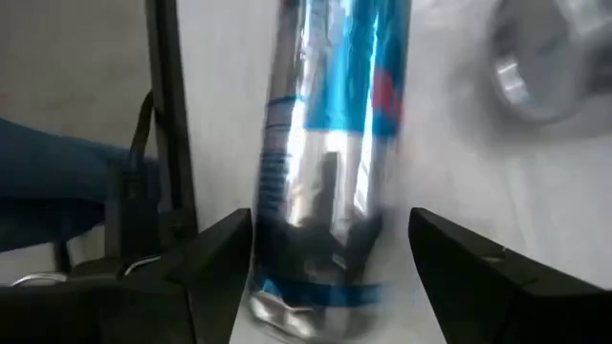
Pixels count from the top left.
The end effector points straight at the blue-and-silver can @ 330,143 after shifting 0.003 m left and 0.032 m up.
